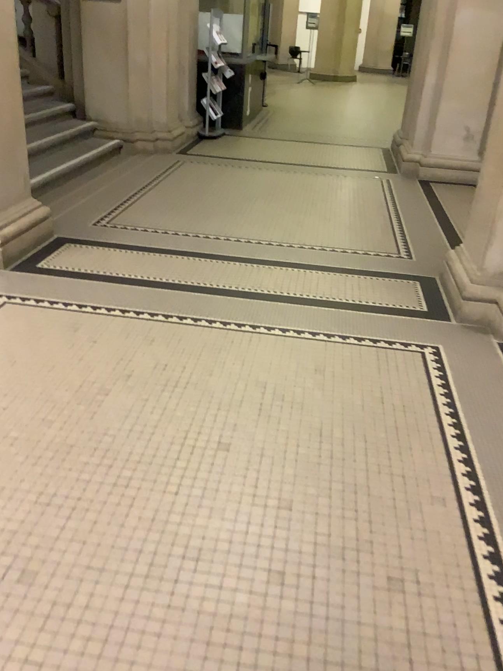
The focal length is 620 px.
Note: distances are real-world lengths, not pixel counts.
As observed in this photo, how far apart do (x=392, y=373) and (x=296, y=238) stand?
1984 millimetres

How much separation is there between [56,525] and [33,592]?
0.25 m

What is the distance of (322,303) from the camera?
3.64 meters

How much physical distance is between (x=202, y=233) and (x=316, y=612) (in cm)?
335

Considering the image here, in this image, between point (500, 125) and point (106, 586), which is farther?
point (500, 125)

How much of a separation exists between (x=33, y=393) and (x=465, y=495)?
174cm

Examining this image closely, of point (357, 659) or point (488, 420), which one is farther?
point (488, 420)

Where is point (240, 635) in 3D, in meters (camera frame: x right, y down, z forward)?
(-0.03, 0.79, 1.65)

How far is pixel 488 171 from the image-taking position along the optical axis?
340 cm

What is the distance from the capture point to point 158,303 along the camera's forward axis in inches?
137

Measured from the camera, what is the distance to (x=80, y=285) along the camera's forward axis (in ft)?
11.9

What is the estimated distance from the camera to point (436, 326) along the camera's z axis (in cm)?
345

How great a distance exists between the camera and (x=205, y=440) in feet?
7.87

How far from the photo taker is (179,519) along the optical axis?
2.02 m

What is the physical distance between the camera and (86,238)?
437cm

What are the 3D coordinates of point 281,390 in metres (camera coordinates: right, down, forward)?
(0.13, 0.24, 2.75)

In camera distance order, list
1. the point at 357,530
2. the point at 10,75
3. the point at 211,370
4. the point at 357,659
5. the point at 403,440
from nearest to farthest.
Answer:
1. the point at 357,659
2. the point at 357,530
3. the point at 403,440
4. the point at 211,370
5. the point at 10,75

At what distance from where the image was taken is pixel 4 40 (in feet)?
11.4

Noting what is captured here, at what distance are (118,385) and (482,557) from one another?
62.2 inches

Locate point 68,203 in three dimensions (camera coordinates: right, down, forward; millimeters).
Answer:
(-1474, -1060, 4955)

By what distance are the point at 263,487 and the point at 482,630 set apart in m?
0.80

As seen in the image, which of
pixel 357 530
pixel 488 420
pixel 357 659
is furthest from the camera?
pixel 488 420

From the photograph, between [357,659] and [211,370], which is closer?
[357,659]
